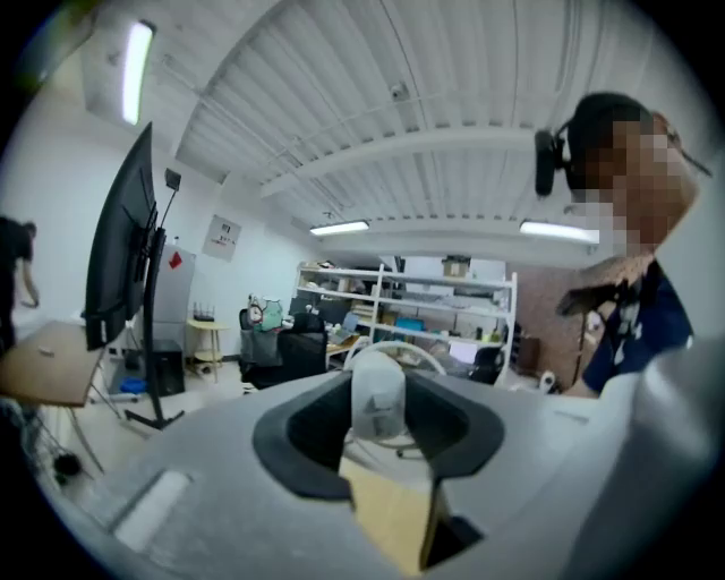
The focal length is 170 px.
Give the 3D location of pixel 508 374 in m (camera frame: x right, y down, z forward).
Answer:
(3.538, 2.254, 3.444)

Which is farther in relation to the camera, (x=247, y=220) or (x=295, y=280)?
(x=295, y=280)

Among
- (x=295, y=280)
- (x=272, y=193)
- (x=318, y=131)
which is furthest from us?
(x=295, y=280)

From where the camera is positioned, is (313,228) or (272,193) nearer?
(272,193)

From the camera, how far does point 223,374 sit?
5.693ft

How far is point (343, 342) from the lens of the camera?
2.118 meters

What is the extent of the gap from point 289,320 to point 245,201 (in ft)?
6.939

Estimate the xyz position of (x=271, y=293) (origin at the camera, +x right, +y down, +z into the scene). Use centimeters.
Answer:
(-180.1, 11.4, 281.9)

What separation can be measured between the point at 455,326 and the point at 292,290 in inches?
140.45

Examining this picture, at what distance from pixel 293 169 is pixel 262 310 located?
1835 mm

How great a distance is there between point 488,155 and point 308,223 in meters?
3.397

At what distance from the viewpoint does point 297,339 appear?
128.2 centimetres

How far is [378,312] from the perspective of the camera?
2.725m

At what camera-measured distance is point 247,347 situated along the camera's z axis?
4.393 ft

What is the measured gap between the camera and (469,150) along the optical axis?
1.259 meters

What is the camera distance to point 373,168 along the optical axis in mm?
1819

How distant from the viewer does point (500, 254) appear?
2382 mm
